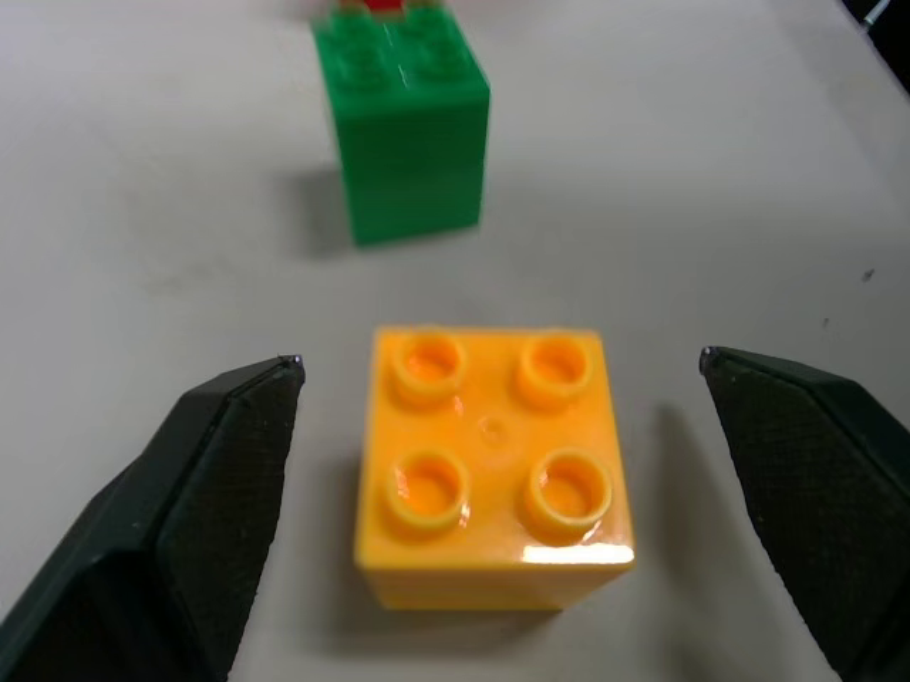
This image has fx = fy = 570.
Which would a lidar pulse from the camera bounce back from later: the yellow-orange cube near 494,503 or the green cube near 405,84?
A) the green cube B) the yellow-orange cube
=> A
If y grows downward from the top of the photo, does the yellow-orange cube near 494,503 have a smaller y than the green cube near 405,84?
A) no B) yes
=> A
